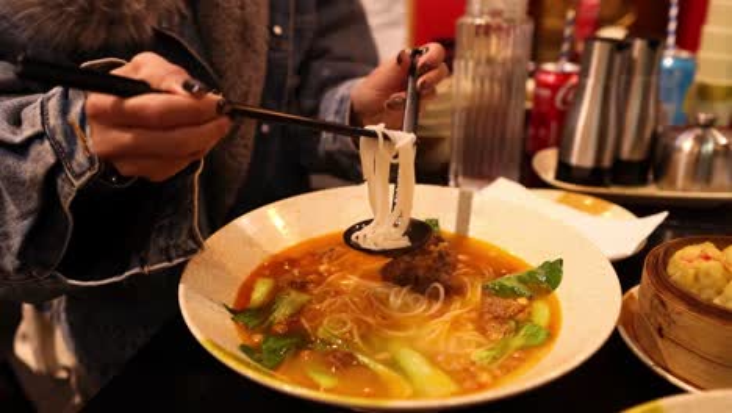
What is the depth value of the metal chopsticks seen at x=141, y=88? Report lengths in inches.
21.5 inches.
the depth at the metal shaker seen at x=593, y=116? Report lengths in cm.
It's about 90.7 centimeters away.
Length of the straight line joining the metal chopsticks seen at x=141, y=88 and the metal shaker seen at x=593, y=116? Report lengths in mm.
Looks like 494 millimeters.
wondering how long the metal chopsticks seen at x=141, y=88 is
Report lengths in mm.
Probably 191 millimeters.
